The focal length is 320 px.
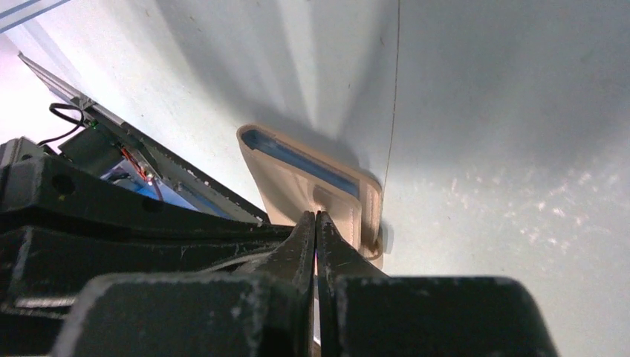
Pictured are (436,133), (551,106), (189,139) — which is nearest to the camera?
(551,106)

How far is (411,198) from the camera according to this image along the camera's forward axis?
0.411 ft

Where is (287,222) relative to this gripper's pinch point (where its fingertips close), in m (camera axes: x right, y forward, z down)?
(-0.018, 0.047, 0.009)

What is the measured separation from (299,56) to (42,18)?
0.322 meters

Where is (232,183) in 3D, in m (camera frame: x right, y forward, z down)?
(-0.071, 0.268, 0.003)

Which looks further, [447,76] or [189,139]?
[189,139]

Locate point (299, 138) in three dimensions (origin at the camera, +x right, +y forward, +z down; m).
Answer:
(-0.008, 0.149, -0.019)

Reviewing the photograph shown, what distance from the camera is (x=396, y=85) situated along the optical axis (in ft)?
0.302

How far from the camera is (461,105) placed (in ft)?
0.273

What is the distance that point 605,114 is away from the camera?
0.210 ft

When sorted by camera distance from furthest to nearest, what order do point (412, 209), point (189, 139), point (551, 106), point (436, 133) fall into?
point (189, 139) > point (412, 209) > point (436, 133) > point (551, 106)

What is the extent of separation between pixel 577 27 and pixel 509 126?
26mm

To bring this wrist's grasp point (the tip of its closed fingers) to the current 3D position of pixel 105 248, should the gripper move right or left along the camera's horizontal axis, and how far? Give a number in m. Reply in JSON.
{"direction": "left", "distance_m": 0.075}

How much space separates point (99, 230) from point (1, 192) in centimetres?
3.0

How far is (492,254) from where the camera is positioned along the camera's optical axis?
11.8 centimetres

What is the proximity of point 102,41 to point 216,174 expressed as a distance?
0.419 ft

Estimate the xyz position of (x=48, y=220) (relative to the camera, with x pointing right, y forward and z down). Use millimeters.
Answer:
(-90, 106, 14)

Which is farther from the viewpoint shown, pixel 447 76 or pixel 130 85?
pixel 130 85

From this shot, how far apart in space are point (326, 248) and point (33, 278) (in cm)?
8.6

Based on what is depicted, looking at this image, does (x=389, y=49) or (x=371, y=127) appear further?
(x=371, y=127)

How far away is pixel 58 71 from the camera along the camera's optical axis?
43.9 cm

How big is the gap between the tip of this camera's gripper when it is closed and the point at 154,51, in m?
0.135

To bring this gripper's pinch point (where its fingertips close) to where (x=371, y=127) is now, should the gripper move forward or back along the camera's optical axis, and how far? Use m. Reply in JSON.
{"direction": "back", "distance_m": 0.038}

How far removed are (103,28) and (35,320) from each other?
0.626 feet

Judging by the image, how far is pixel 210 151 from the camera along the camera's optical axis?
24.6 cm

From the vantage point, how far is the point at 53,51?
36.3cm

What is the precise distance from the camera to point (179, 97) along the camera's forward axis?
210 mm
